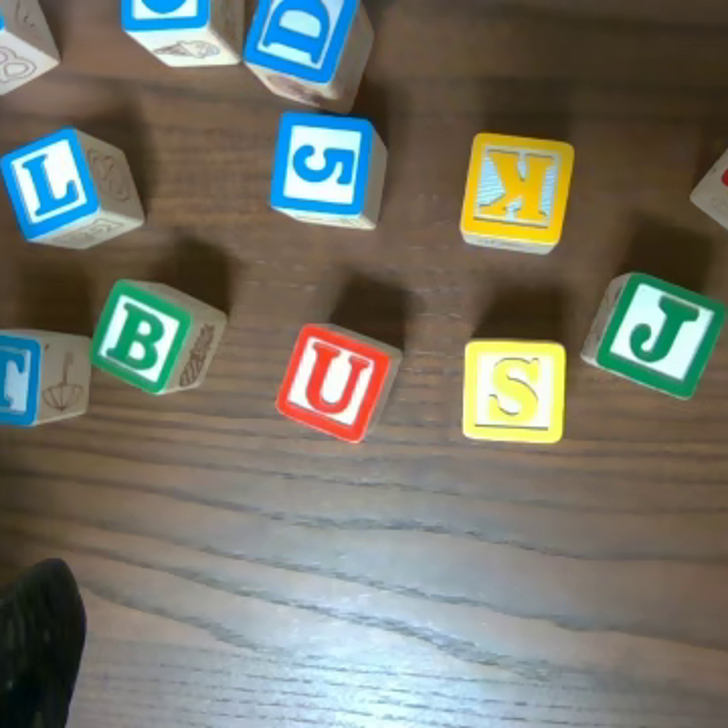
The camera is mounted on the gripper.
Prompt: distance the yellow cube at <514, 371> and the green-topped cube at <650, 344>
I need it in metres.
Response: About 0.040 m

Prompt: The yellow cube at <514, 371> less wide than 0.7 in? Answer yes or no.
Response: No

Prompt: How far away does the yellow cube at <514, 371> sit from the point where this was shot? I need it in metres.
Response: About 0.198 m

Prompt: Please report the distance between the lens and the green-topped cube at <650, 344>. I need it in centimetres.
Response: About 19.1 cm

